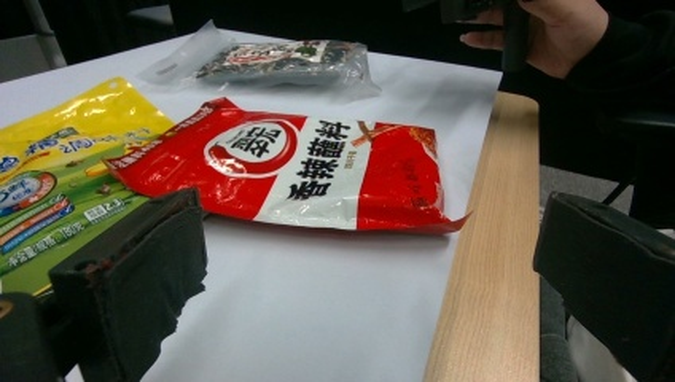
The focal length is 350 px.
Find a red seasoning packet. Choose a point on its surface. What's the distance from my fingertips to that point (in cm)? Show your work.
Where the fingertips would meet: pixel (368, 211), depth ≈ 11.2 cm
Red seasoning packet: pixel (282, 169), depth ≈ 23.3 cm
Ahead = object depth - fingertip depth = 23.3 - 11.2 = 12.1 cm
Right of the fingertips ≈ -4.7 cm
Down from the fingertips ≈ -2.1 cm
Straight-line distance = √(ahead² + right² + down²) = √(12.1² + (-4.7)² + (-2.1)²) = 13.1 cm
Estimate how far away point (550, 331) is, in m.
0.180
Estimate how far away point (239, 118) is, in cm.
28.8
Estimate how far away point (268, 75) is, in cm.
37.1
